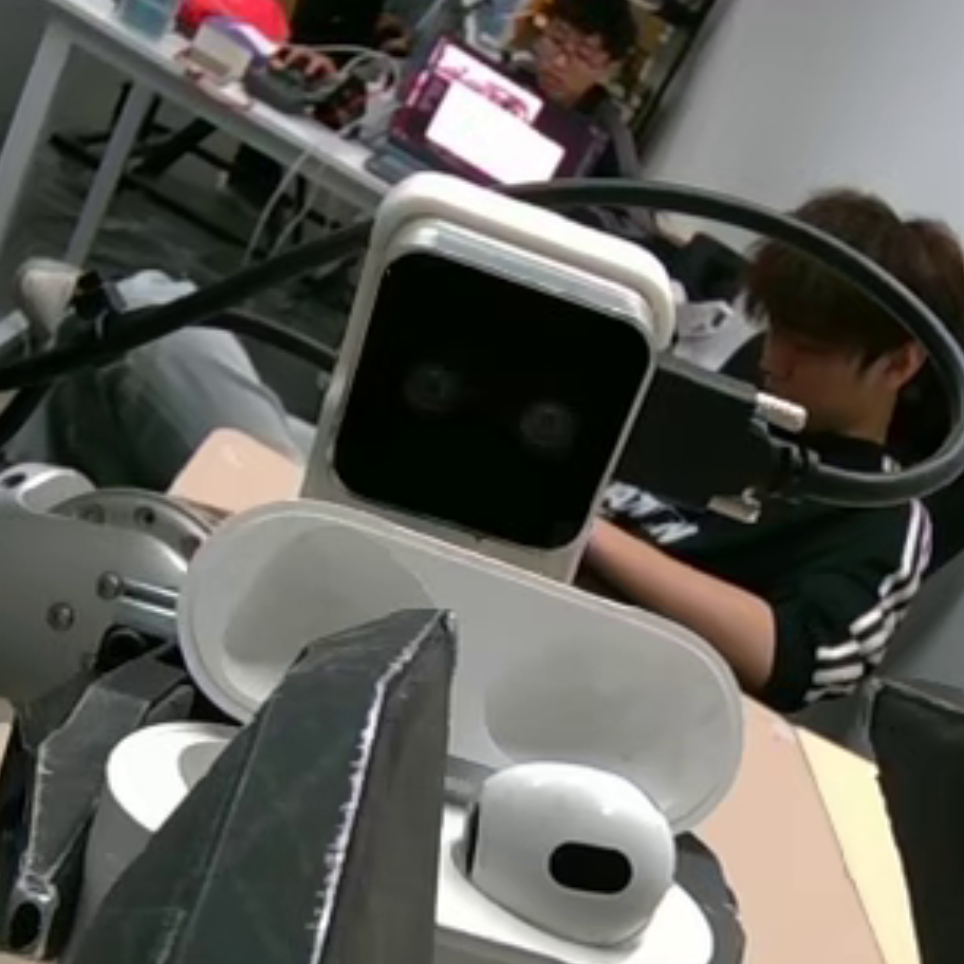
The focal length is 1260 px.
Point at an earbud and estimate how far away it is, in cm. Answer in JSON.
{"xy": [566, 845], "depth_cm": 11.6}
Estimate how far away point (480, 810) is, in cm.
12.0
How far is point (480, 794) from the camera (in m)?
0.13
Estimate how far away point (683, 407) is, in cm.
19.9
